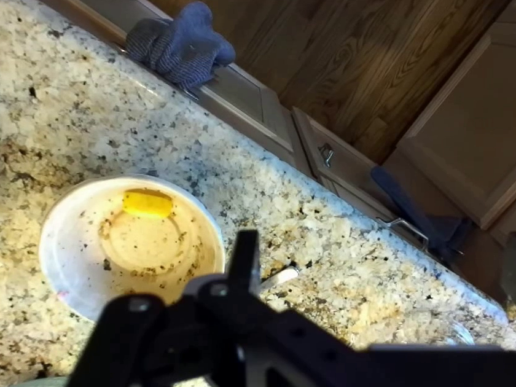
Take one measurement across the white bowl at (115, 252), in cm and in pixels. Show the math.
Real span ≈ 19.9 cm
Edge pixels: (40, 262), (215, 222)
Span in pixels = √((215 - 40)² + (262 - 222)²) = 180 px
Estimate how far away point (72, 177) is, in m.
0.523
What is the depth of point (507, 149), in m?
0.964
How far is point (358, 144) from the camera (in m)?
1.526
